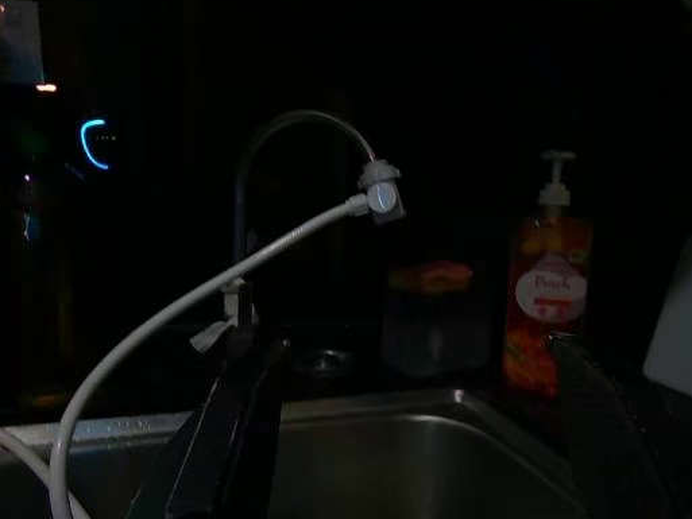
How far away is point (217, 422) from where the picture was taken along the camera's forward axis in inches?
2.96

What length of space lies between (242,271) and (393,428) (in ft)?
0.849

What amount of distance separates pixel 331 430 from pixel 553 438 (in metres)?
0.236

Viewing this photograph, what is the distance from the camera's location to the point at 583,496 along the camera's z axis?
0.287ft

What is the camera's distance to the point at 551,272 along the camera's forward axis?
595 millimetres

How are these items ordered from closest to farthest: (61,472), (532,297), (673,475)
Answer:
1. (673,475)
2. (61,472)
3. (532,297)

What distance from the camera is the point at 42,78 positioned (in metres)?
0.586

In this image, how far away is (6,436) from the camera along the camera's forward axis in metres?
0.513

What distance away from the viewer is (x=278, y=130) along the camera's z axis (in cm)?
56.1

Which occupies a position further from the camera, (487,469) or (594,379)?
(487,469)

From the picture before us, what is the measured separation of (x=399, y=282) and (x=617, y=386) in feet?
1.926

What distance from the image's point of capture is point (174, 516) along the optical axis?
0.062m

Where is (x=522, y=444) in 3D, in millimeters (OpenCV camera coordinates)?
(179, 188, 542)

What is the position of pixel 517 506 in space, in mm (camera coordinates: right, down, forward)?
(167, 241, 518)

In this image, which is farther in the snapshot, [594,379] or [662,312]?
[662,312]

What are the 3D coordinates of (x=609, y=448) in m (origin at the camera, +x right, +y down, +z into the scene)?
(0.039, 0.028, 0.078)

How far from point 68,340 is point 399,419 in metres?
0.362

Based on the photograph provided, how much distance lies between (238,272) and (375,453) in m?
0.270

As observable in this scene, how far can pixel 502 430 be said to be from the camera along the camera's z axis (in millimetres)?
576

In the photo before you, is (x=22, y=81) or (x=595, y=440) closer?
(x=595, y=440)

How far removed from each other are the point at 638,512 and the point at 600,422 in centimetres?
1.5

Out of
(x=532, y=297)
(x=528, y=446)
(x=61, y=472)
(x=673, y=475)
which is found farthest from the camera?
(x=532, y=297)

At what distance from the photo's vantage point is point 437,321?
657mm
